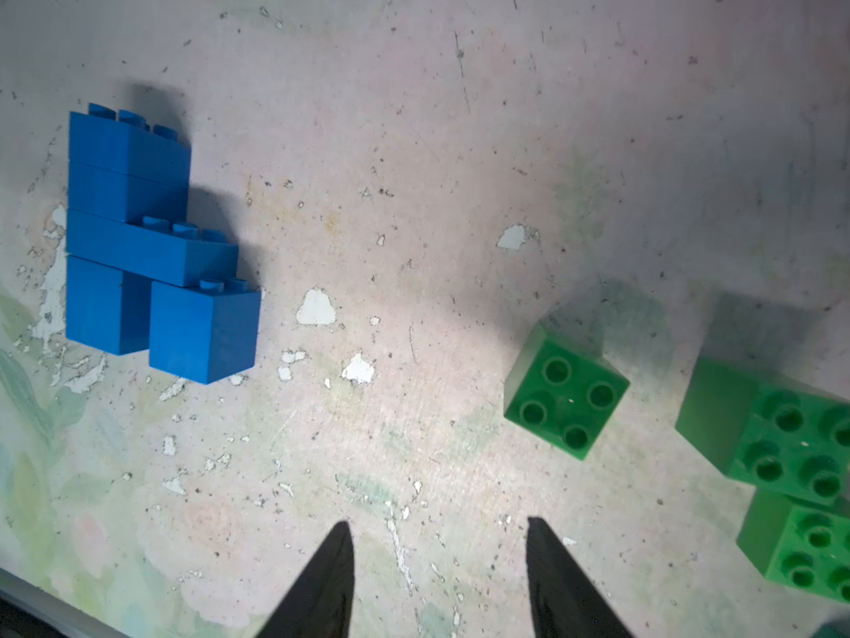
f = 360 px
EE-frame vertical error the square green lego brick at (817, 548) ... 1.4 in down
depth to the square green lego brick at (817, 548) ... 5.1 in
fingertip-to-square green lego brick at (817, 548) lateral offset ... 5.5 in to the right
